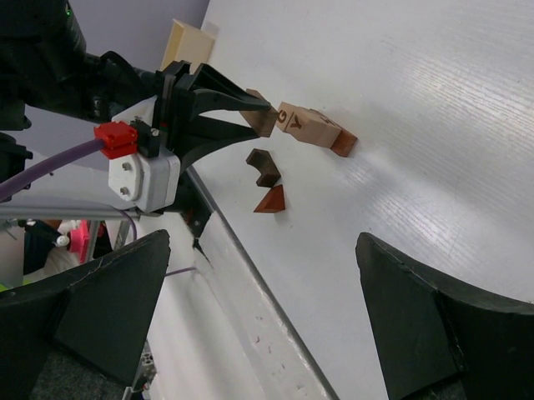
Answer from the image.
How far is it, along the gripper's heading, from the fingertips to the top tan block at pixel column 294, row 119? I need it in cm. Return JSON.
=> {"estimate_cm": 24.3}
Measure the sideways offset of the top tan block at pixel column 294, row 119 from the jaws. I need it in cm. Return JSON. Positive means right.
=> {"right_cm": 2.8}
